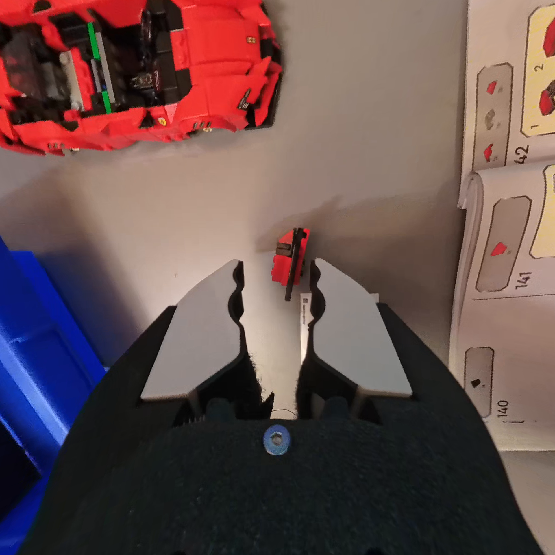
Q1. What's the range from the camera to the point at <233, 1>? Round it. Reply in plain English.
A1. The point at <233, 1> sits 11 centimetres from the camera.

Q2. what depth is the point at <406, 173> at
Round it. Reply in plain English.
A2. The point at <406, 173> appears at a camera distance of 14 centimetres.

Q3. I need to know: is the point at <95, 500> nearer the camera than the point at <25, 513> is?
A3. yes

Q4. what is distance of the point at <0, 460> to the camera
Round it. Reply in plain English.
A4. Judging by eye, the point at <0, 460> is 20 centimetres from the camera.

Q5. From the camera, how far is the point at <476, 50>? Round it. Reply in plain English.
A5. Measured from the camera, the point at <476, 50> is 12 centimetres away.

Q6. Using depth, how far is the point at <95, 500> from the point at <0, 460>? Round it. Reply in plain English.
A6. Straight-line distance, the point at <95, 500> to the point at <0, 460>: 29 centimetres.

